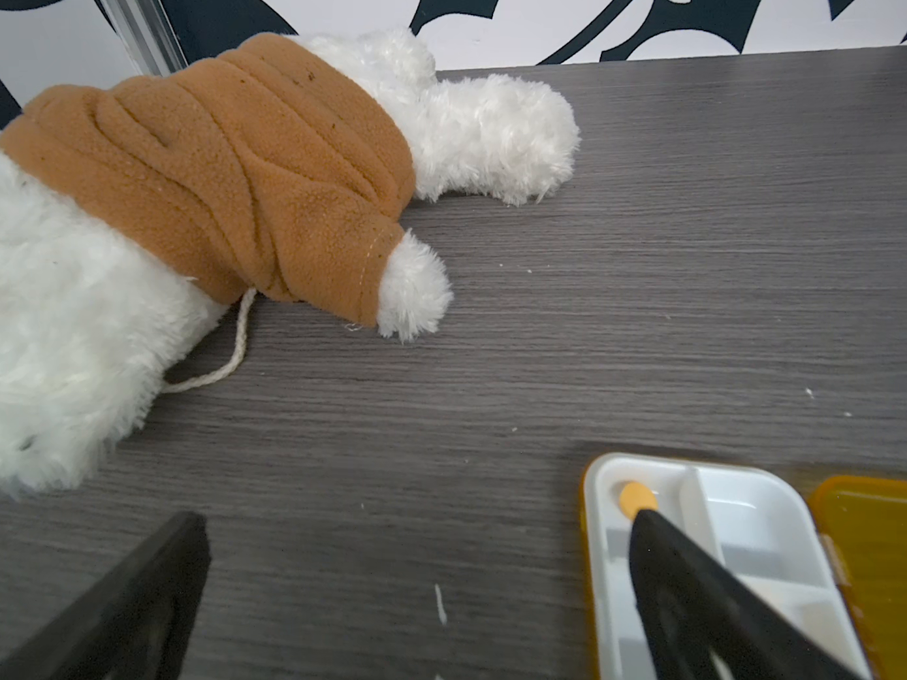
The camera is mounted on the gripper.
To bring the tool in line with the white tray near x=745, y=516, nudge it right.
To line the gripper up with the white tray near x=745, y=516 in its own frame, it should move 10.8 cm right and 3.4 cm down.
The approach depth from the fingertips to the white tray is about 3.1 cm.
